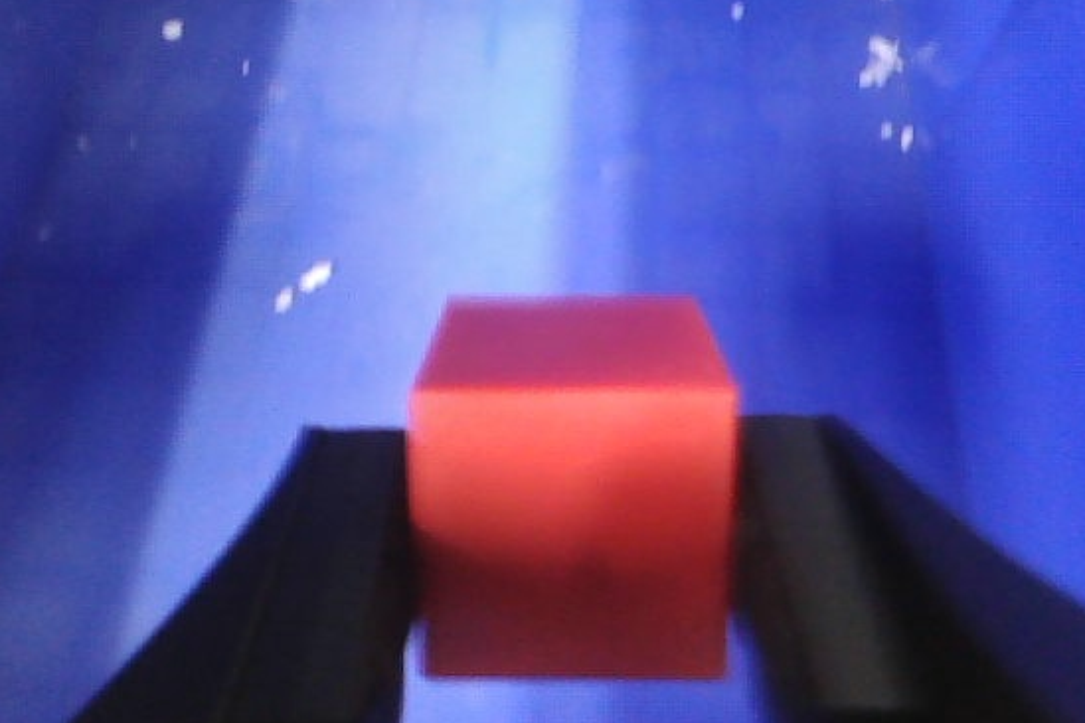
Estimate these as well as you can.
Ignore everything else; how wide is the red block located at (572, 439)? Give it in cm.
3.3 cm
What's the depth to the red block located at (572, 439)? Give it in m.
0.098 m
